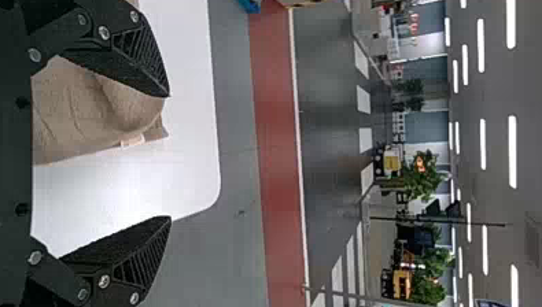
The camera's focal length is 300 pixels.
- Does the camera see the towel at (x=89, y=115) at a greater distance than the point at (x=325, y=252)?
a. No
b. Yes
- a.
- How much distance separates the camera from the point at (x=308, y=244)?
a. 321 cm
b. 514 cm
- a.
- Guess how far the point at (x=416, y=280) is from the lens.
a. 937 cm
b. 197 cm
c. 2047 cm
d. 429 cm
- a.
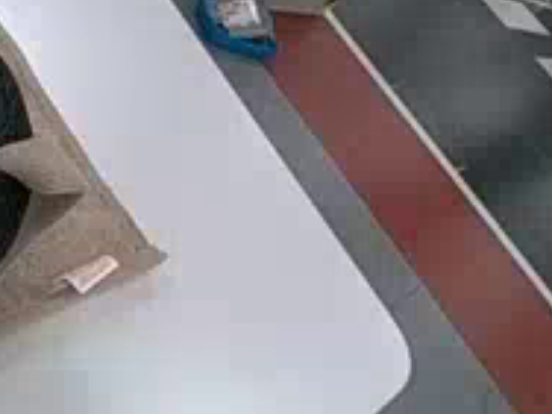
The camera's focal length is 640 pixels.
- Does the camera see the point at (x=262, y=303) at a greater distance than the point at (x=353, y=274)?
a. Yes
b. No
- b.
- How much distance separates the camera from the point at (x=459, y=30)?
a. 256 cm
b. 71 cm
c. 484 cm
d. 135 cm
- c.
- Guess how far the point at (x=330, y=356) is from the lens.
a. 15 cm
b. 42 cm
c. 25 cm
- b.
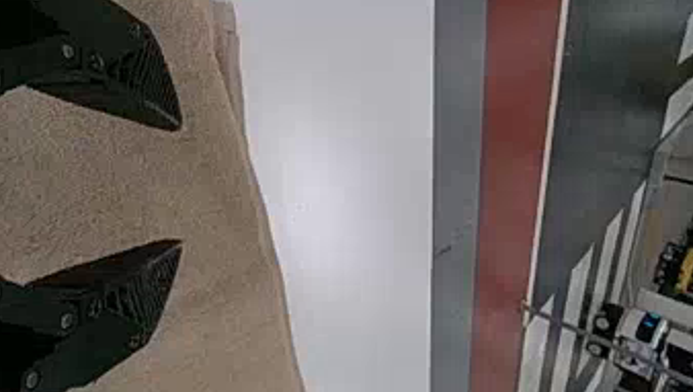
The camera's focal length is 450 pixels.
- Does the camera see the towel at (x=218, y=319) at a greater distance than the point at (x=292, y=347)?
a. No
b. Yes
- a.
- How much distance separates the camera from the point at (x=95, y=150)?
a. 3 cm
b. 12 cm
c. 6 cm
d. 22 cm
- d.
- Guess how far the point at (x=5, y=177) is from the lens.
a. 6 cm
b. 13 cm
c. 9 cm
d. 20 cm
- d.
